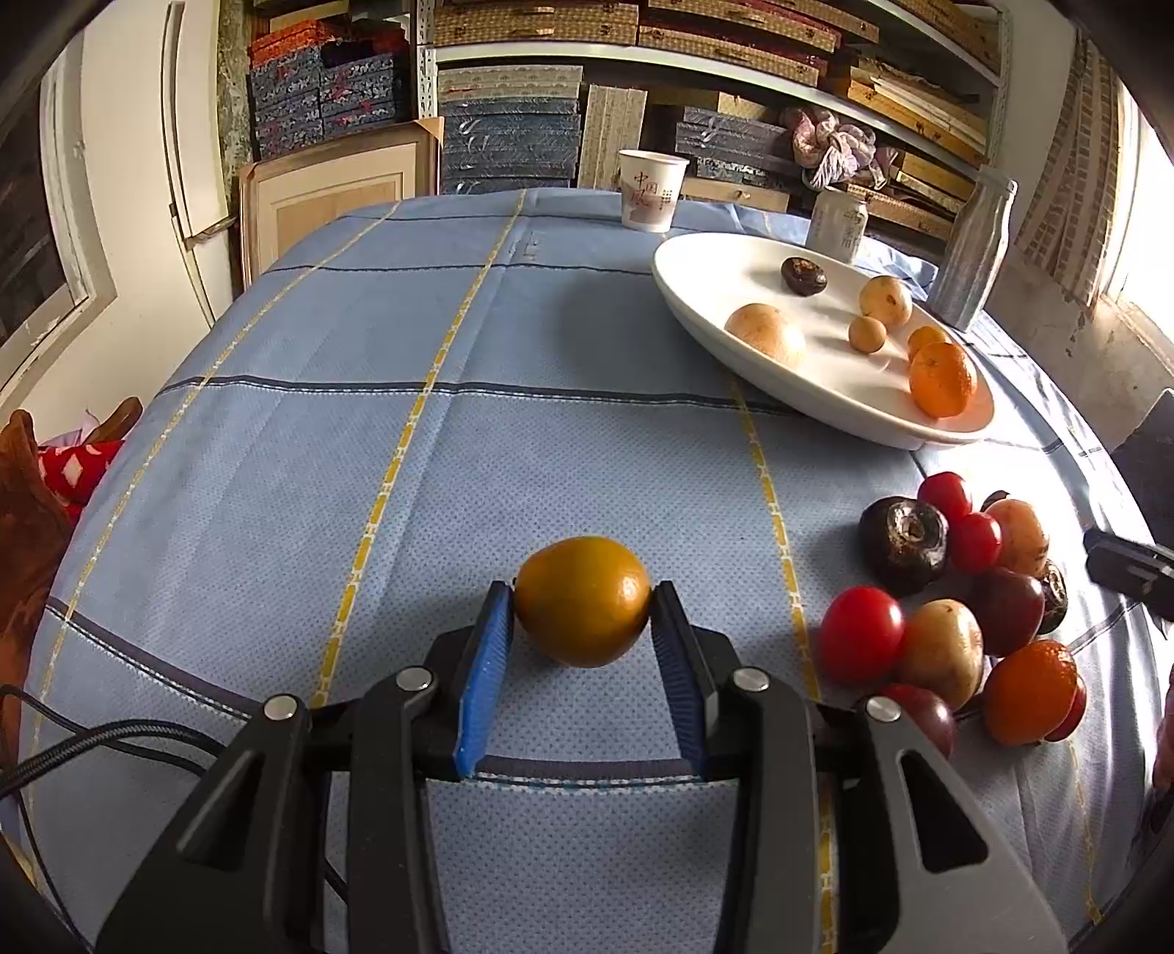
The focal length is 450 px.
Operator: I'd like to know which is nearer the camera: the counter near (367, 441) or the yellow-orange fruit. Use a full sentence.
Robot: Of the counter and the yellow-orange fruit, the one in front from the camera's view is the yellow-orange fruit.
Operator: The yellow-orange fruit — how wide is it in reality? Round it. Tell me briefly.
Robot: In reality, the yellow-orange fruit is 0.04 metres wide.
